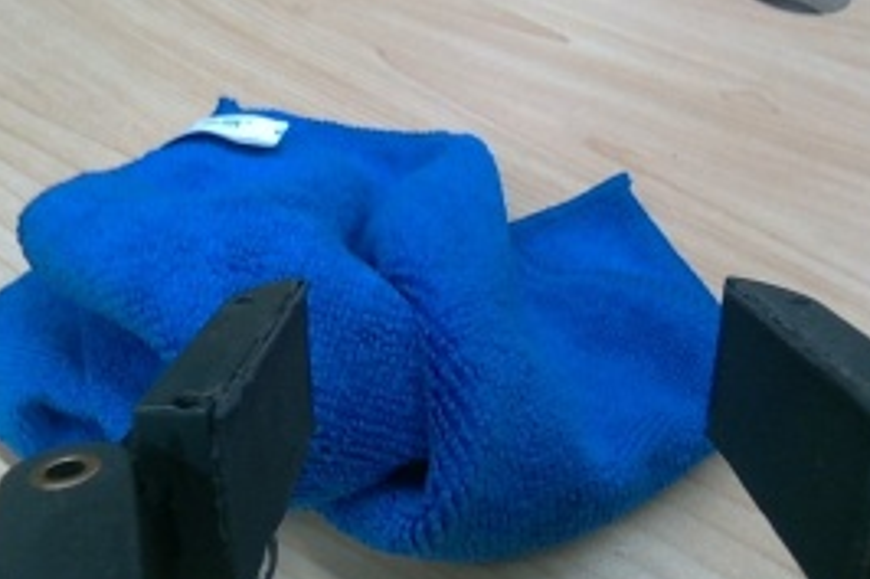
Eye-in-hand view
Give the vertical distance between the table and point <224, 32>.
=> It's 0 millimetres up.
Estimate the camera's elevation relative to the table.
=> It's 154 millimetres up.
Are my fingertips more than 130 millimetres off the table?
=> no
